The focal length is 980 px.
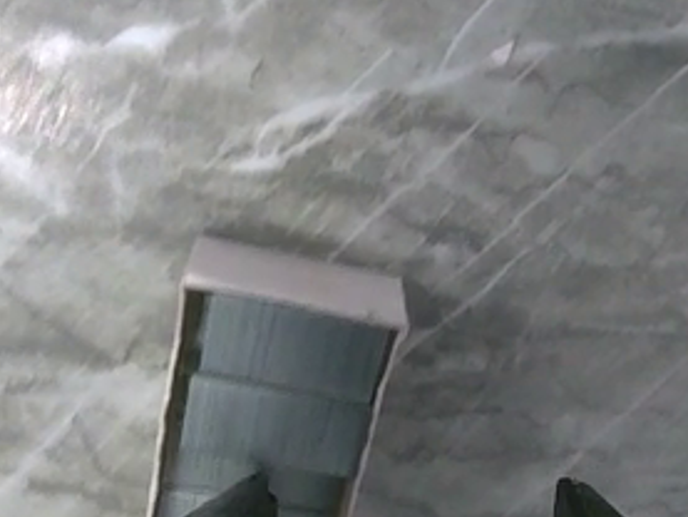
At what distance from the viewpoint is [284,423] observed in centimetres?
13.9

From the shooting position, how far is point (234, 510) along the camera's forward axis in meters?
0.127

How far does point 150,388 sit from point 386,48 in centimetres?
6.2

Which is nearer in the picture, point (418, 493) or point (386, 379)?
point (386, 379)

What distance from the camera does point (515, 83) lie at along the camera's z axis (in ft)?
0.436

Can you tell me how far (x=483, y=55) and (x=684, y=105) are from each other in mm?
29

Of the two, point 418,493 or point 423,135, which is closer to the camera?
point 423,135

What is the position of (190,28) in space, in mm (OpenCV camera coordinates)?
(-19, -29, 130)

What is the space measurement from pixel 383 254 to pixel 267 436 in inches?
1.22

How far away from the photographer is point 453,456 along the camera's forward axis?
0.156 m

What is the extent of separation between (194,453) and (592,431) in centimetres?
6.3

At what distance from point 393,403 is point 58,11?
7.2 centimetres

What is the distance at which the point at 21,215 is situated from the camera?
5.50 inches

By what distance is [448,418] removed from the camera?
0.503 feet

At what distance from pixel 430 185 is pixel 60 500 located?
78 millimetres

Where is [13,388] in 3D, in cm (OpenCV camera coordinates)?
(-4.9, 2.0, 15.0)

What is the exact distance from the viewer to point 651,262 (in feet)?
0.469

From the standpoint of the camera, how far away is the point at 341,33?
0.130 meters

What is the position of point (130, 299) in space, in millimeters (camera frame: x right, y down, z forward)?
(-30, 6, 145)

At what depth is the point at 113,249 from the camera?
14.2 centimetres
